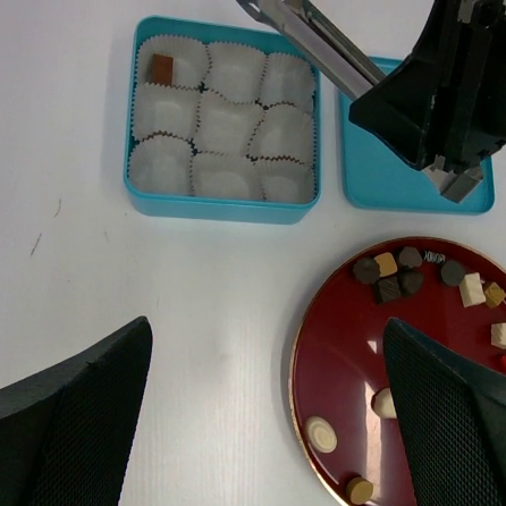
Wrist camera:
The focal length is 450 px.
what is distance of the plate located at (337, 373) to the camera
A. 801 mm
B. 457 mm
B
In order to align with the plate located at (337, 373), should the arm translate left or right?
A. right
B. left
A
